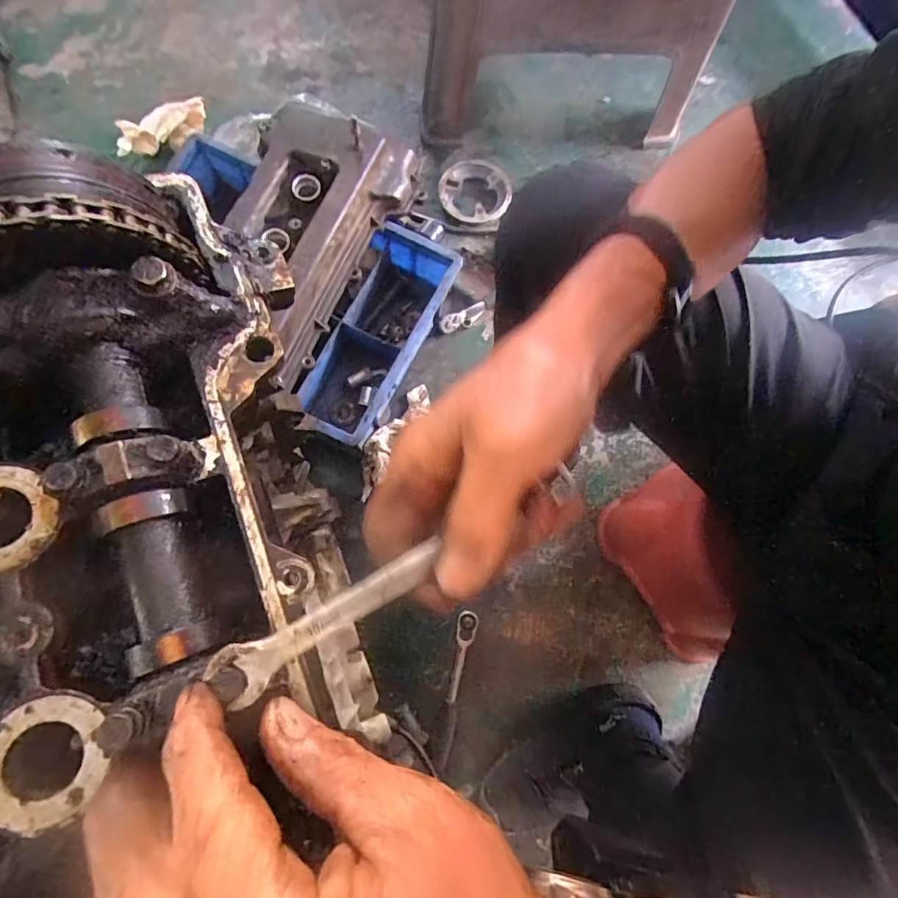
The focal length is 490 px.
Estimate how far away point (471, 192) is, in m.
0.843
